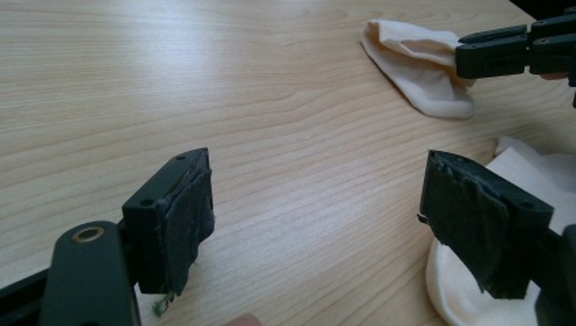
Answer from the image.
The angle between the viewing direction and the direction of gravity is 39°.
